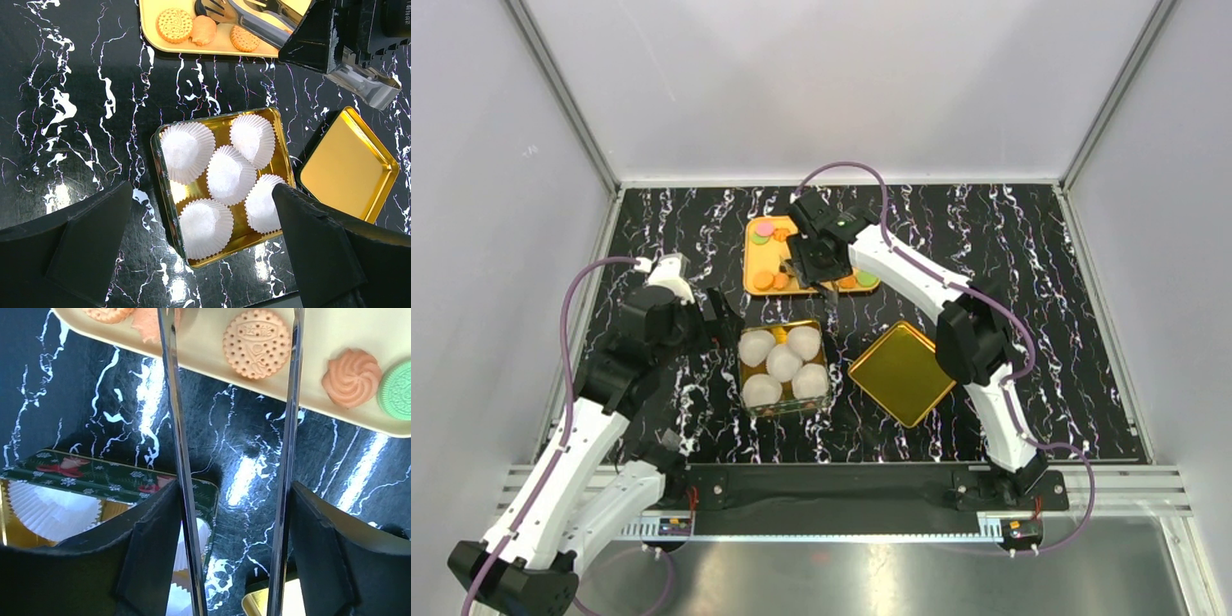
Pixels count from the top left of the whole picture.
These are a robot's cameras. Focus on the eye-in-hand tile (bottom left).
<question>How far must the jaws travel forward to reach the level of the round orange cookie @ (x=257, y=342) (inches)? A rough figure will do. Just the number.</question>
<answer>4</answer>
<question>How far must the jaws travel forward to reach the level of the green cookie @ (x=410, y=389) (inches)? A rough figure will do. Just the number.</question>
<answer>3</answer>
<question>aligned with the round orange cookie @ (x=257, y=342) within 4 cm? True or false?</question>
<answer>True.</answer>
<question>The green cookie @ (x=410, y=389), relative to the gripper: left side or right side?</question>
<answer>right</answer>
